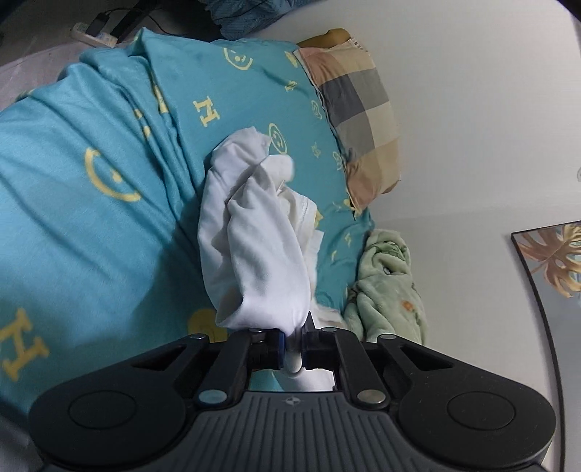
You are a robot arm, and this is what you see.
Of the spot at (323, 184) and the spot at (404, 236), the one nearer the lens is the spot at (323, 184).
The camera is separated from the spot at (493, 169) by one hundred sixteen centimetres.
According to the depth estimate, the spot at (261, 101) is forty-nine centimetres from the camera.
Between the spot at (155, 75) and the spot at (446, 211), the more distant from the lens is the spot at (446, 211).
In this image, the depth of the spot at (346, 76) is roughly eighty-seven centimetres.
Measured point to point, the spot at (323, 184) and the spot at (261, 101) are thirty-two centimetres apart.
